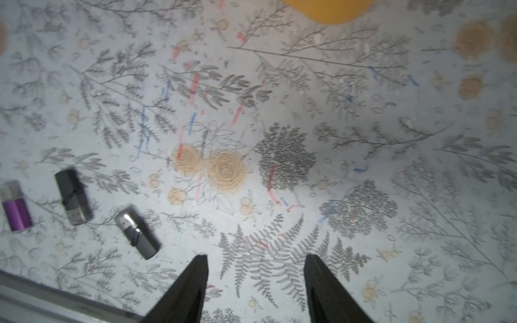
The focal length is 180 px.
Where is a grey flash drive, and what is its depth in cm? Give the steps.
Location: (139, 237)
Edges: (121, 211), (153, 255)
Span in the image = sqrt((153 - 121)^2 + (255 - 211)^2) = 54 px
True span ≈ 5.4 cm
Depth = focal length * true span / span in the image = 180 * 5.4 / 54 = 18.0 cm
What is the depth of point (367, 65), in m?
0.17
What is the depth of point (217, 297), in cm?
20.1
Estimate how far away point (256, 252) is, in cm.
19.3
